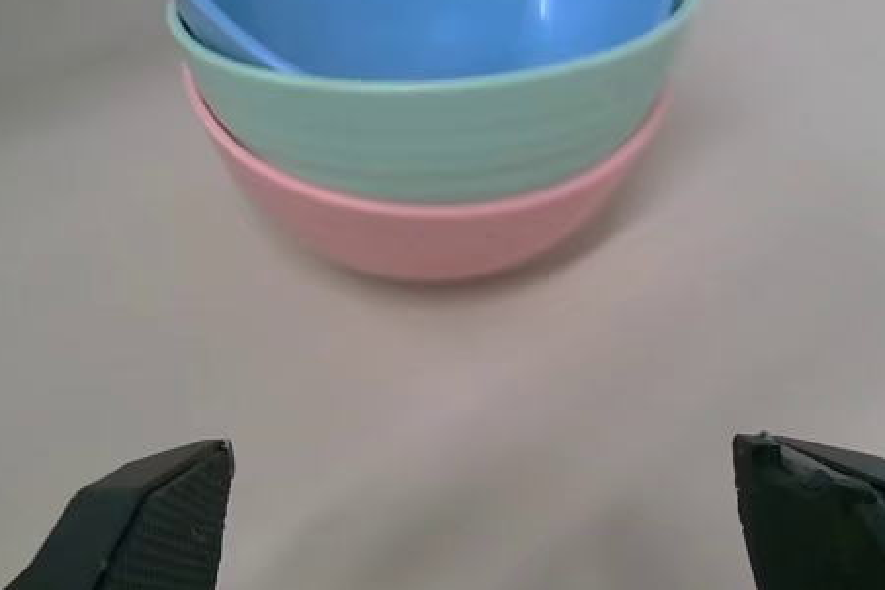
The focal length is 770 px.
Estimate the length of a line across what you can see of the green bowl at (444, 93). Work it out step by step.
Real span: about 11.9 cm
Opposite edges: (213, 112), (667, 76)
Span in the image = sqrt((667 - 213)^2 + (112 - 76)^2) = 455 px
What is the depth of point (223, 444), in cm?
9.8
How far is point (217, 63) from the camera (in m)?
0.182
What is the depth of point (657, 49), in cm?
19.0
